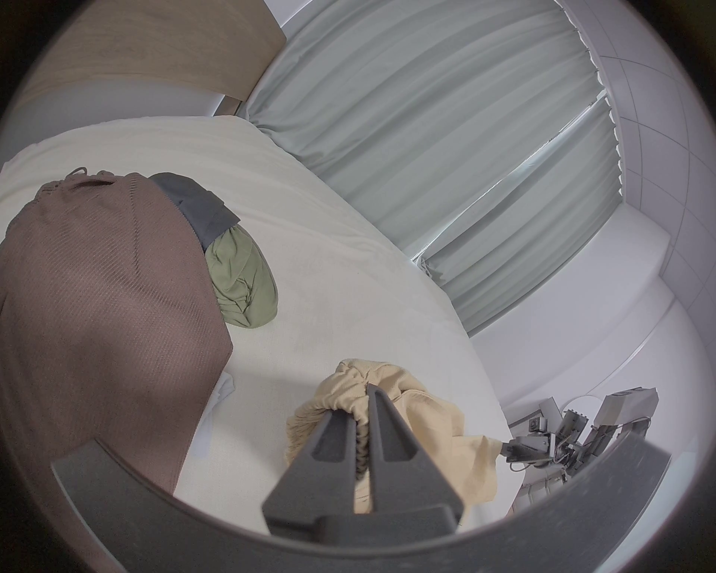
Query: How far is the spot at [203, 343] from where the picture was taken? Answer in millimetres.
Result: 139 millimetres.
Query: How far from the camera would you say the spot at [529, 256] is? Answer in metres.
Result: Maybe 1.372 metres.
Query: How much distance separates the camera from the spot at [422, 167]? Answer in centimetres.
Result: Close to 97.5 centimetres.
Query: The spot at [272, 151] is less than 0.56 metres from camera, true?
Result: nope
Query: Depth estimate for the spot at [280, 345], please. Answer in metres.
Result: Estimated at 0.234 metres.
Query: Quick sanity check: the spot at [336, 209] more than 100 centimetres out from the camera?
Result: nope
